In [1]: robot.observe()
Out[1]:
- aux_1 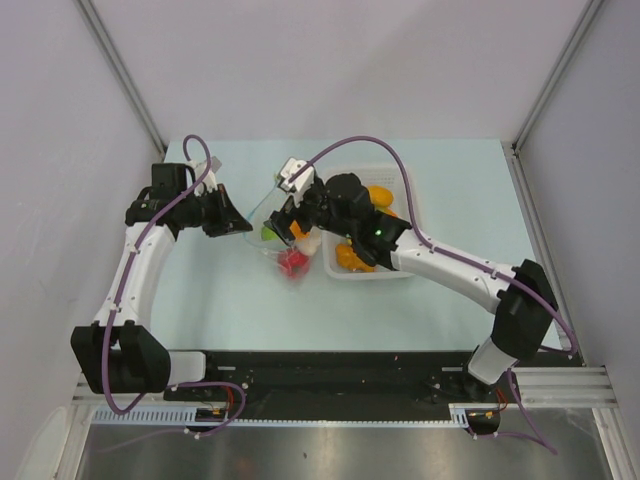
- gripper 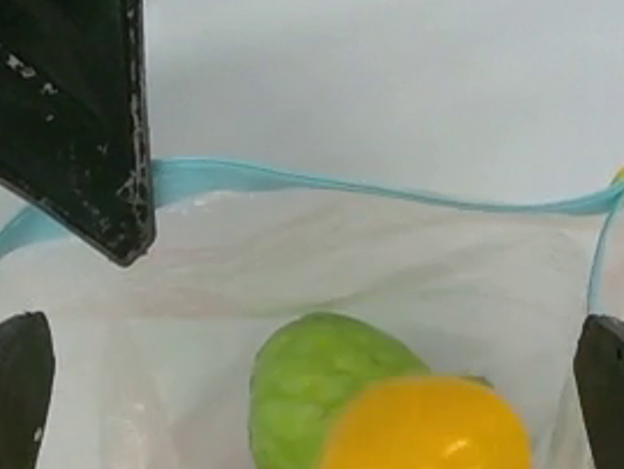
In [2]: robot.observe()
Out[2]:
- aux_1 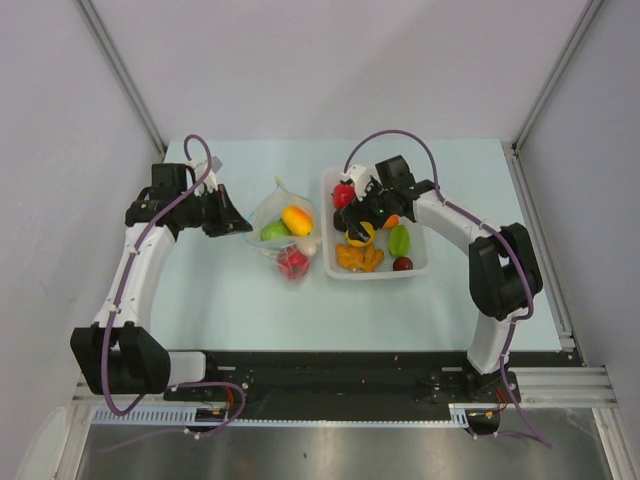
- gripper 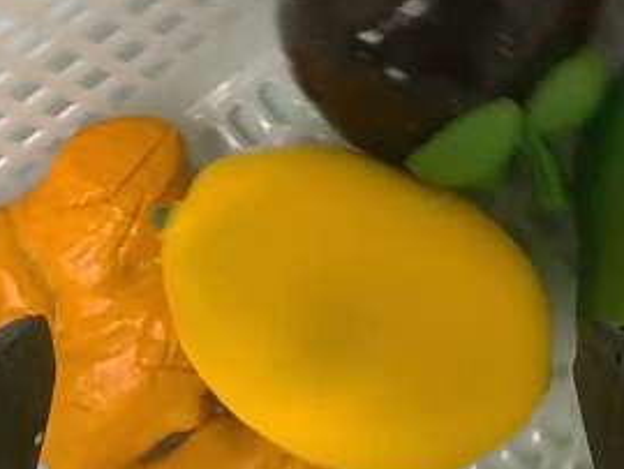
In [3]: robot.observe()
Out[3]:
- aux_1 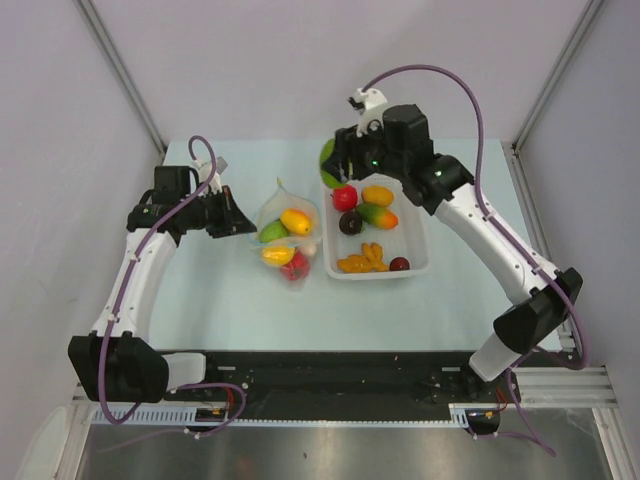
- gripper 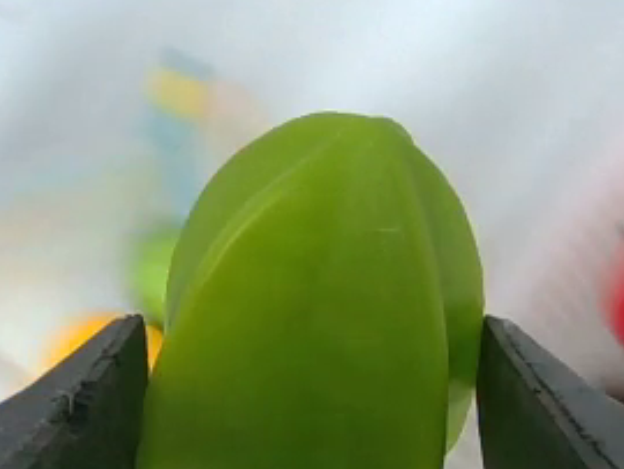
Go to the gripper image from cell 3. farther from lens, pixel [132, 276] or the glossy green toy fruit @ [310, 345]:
Pixel [132, 276].
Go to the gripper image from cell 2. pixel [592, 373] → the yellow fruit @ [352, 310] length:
1.6 inches.
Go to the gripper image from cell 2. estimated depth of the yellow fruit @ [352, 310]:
6.3 inches.
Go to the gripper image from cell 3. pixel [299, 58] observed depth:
22.8 inches.
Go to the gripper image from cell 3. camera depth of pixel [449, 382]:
5.5 inches.
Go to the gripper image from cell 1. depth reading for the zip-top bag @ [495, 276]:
19.3 inches.
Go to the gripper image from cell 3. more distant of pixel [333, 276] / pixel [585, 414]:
Pixel [333, 276].
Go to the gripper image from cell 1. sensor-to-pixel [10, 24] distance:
7.6 inches.
